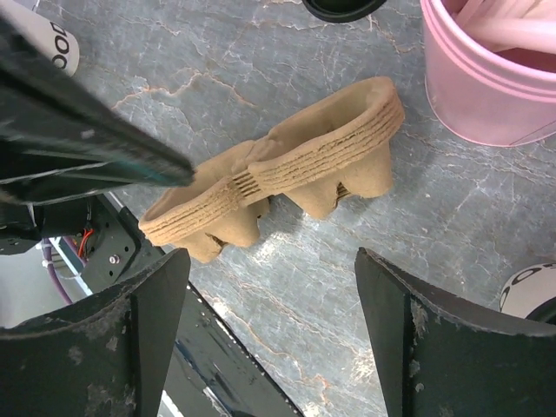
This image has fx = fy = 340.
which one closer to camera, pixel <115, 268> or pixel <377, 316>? pixel <377, 316>
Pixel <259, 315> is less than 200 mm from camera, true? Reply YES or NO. NO
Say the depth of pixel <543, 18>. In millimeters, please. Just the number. 153
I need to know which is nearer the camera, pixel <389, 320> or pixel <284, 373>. pixel <389, 320>
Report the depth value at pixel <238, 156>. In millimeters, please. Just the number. 284
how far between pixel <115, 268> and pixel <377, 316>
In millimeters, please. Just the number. 351
